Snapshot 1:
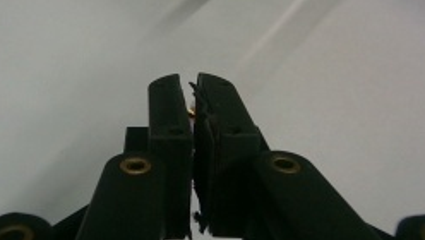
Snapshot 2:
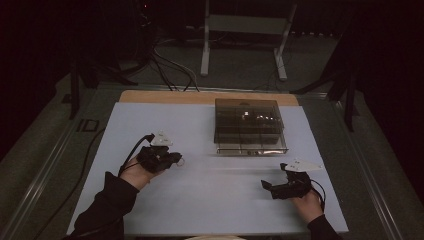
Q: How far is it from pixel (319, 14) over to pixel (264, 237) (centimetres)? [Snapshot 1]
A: I'd say 22.2 cm.
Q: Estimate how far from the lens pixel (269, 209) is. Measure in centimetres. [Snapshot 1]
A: That's 6.9 cm.
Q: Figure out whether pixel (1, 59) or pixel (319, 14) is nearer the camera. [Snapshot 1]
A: Closer: pixel (1, 59)
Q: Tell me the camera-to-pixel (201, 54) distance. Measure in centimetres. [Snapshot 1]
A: Looks like 23.7 cm.
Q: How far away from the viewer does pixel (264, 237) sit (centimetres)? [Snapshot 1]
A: That's 7.7 cm.
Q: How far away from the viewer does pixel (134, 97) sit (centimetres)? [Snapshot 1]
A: 21.7 cm.
